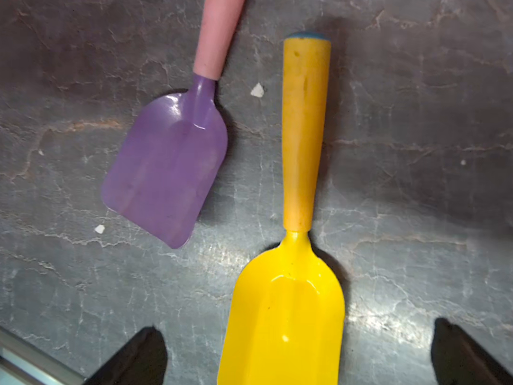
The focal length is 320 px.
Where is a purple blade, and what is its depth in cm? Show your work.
Pixel: (160, 178)
Edges: (138, 225), (212, 81)
Span in pixels = sqrt((212 - 138)**2 + (225 - 81)**2) = 162 px
Real span ~ 10.0 cm
Distance = focal length * real span / span in pixels = 320 * 10.0 / 162 = 19.8 cm
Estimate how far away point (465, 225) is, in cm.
17.3
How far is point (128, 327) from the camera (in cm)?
24.0
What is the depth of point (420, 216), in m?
0.180
